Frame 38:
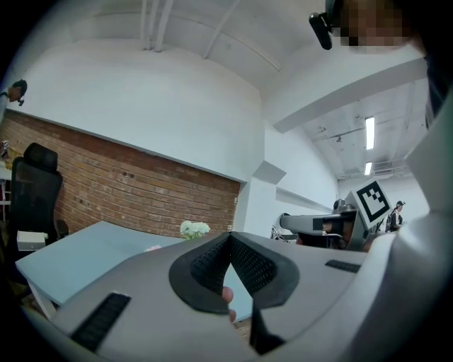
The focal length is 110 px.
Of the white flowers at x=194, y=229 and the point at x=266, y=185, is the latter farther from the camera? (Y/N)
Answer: Y
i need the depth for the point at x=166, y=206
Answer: The scene depth at the point at x=166, y=206 is 84.1 cm.
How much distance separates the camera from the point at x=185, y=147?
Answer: The point at x=185, y=147 is at a depth of 85.1 cm.
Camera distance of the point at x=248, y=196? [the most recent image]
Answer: Judging by eye, the point at x=248, y=196 is 104.9 cm from the camera.
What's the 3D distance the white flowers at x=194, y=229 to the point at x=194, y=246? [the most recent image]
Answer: The distance of the white flowers at x=194, y=229 from the point at x=194, y=246 is about 44.4 cm.
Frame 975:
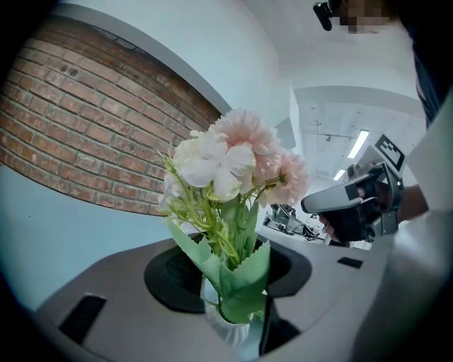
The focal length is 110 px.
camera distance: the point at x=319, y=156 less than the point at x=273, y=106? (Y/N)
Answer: N
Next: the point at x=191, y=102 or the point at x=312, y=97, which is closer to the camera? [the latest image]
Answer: Of the point at x=191, y=102 and the point at x=312, y=97, the lower depth value goes to the point at x=191, y=102.
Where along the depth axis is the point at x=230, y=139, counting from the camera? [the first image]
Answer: Relative to the camera, the point at x=230, y=139 sits at a depth of 108.4 cm.
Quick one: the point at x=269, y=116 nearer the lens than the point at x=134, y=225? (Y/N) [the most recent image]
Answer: N
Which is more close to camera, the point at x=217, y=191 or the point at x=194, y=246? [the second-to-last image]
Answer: In the depth comparison of the point at x=217, y=191 and the point at x=194, y=246, the closer one is the point at x=194, y=246.
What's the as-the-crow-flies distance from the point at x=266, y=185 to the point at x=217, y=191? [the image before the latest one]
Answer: Measured in 3D, the distance from the point at x=266, y=185 to the point at x=217, y=191 is 55.8 cm.
